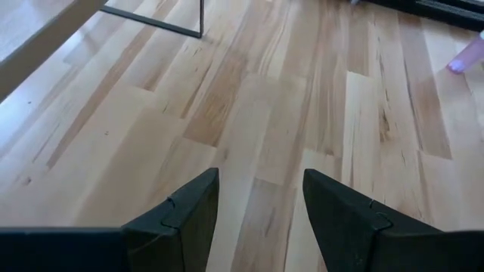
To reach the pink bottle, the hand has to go right.
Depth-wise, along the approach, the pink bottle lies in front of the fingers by 0.272 m.
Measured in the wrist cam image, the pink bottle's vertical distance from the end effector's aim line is 0.051 m up.
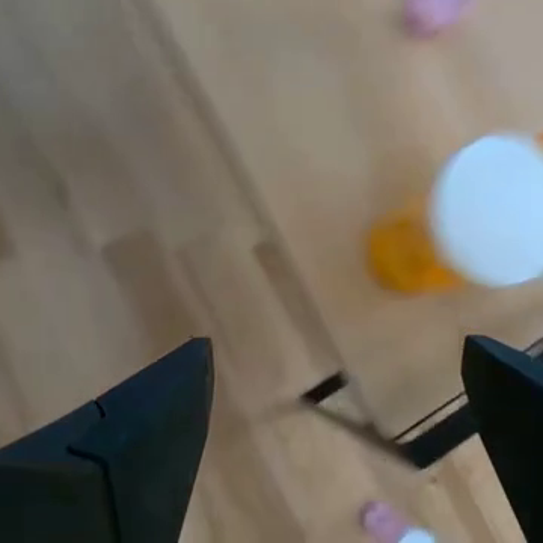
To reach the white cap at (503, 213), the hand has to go right.
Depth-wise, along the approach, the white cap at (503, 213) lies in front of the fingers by 0.047 m.
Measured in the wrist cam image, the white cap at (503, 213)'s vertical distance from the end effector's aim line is 0.021 m up.
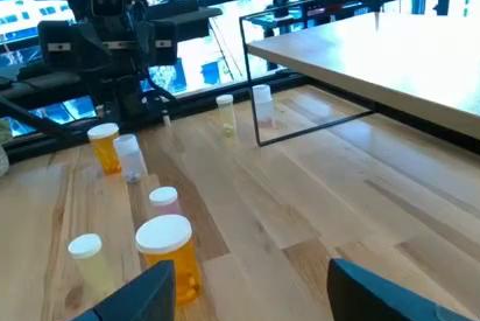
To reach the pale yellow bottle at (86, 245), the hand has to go left.
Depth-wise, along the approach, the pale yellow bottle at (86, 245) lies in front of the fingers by 0.185 m.
